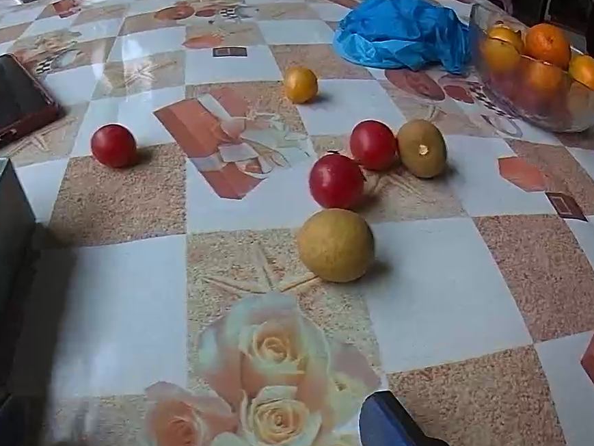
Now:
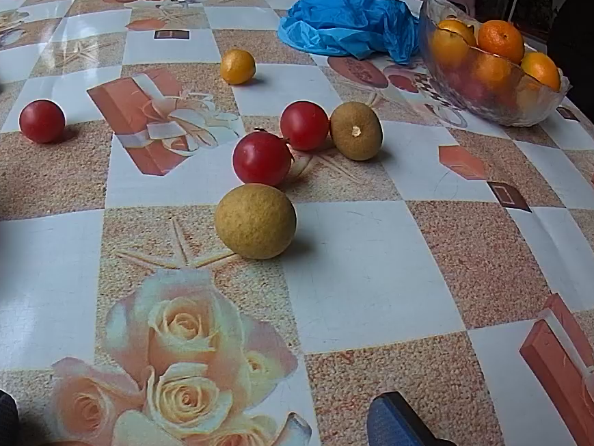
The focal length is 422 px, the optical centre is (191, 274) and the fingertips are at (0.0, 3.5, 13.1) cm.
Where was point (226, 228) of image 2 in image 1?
[310, 253]
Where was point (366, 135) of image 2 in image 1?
[433, 153]
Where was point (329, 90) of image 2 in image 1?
[390, 105]
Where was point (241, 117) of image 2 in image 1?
[310, 137]
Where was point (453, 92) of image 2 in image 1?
[507, 100]
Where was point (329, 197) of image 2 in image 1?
[401, 216]
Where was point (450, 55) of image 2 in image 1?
[502, 63]
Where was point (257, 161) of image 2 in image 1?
[333, 184]
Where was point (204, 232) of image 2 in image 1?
[285, 256]
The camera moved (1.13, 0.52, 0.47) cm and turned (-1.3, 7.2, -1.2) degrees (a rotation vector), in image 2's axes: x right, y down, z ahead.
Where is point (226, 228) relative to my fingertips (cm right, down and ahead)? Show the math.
Match in image 1: (310, 253)
Lens distortion: too large to triangulate
Estimated depth ≈ 13.7 cm
Right of the camera = (x - centre x) · depth / focal length = (226 - 191) · 13.7 / 422 = 1.1 cm
Down from the camera = (y - centre y) · depth / focal length = (228 - 274) · 13.7 / 422 = -1.5 cm
From the fingertips = (right, down, depth) - fingertips = (1.1, -1.5, 13.7) - (0.0, 3.5, 13.1) = (1.1, -5.0, 0.6) cm
Would closing now pinch that exact spot? no
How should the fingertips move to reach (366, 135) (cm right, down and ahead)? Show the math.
Match in image 1: (433, 153)
Lens distortion: too large to triangulate
Estimated depth ≈ 17.0 cm
Right of the camera ≈ 7.8 cm
Down from the camera ≈ -6.2 cm
From the fingertips = (right, down, depth) - fingertips = (7.8, -6.2, 17.0) - (0.0, 3.5, 13.1) = (7.8, -9.7, 3.9) cm
Would closing now pinch that exact spot? no
